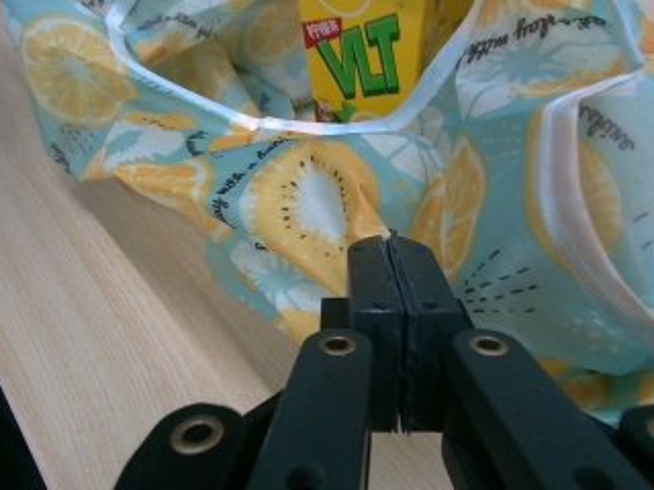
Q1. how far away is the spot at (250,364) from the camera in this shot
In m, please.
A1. 0.186 metres.

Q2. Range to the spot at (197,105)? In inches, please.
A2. The camera is 7.0 inches from the spot at (197,105).

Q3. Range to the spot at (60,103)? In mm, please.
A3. Roughly 201 millimetres from the viewpoint.

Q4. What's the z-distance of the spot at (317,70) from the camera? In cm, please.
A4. Around 20.4 centimetres.

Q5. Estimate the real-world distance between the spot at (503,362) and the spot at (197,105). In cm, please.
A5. It comes to 15.7 centimetres.

